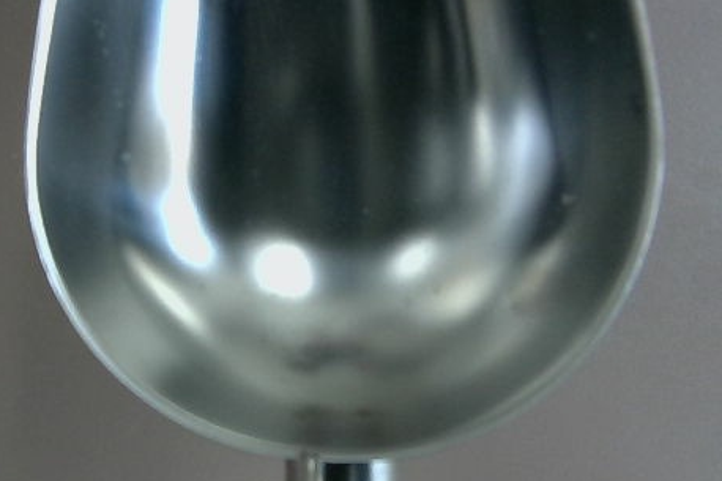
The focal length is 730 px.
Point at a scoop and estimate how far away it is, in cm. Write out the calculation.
Location: (344, 150)
Opposite edges: (43, 261), (639, 261)
Span in the image = 639 - 43 = 596 px
Physical span ≈ 11.1 cm
Distance from the camera = focal length · physical span / span in the image = 730 · 11.1 / 596 = 13.6 cm
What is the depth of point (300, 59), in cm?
13.0
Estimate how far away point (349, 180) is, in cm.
13.1
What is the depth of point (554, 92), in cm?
13.4
